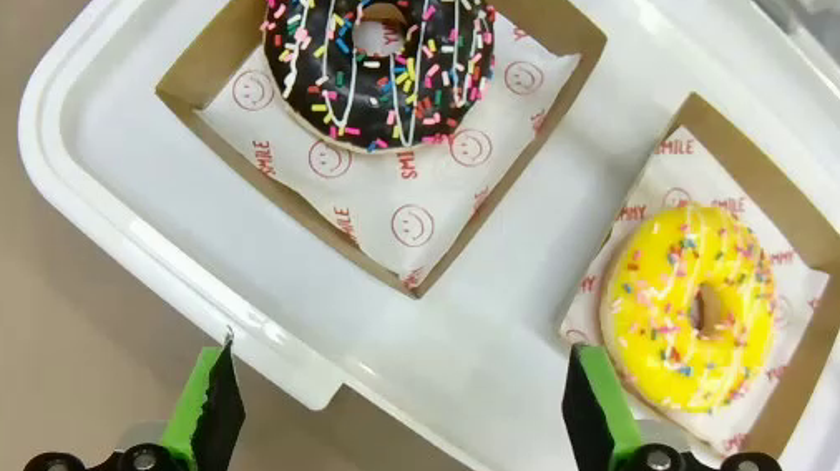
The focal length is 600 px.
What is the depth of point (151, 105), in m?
0.236
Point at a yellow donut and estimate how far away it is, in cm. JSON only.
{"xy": [689, 256], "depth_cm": 22.5}
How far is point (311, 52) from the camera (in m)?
0.218
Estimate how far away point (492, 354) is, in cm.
24.1
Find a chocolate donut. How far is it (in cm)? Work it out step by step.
Pixel: (405, 98)
Edges: (263, 42), (492, 42)
Apparent span = 492 - 263 = 229 px
Real span: about 9.0 cm
Depth = focal length * real span / apparent span = 600 * 9.0 / 229 = 23.6 cm
